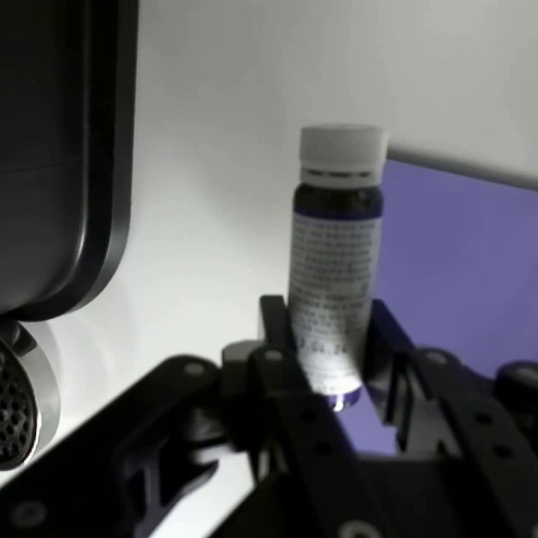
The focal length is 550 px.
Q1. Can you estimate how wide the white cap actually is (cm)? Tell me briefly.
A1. Roughly 2.1 cm.

